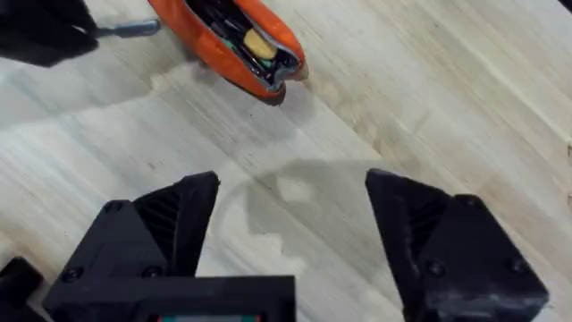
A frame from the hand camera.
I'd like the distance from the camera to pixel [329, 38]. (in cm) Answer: around 42.7 cm
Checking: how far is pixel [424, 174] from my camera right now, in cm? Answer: around 43.2 cm
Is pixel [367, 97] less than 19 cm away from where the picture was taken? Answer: no
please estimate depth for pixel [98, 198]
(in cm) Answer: around 42.0 cm
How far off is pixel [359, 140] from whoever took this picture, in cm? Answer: around 42.9 cm
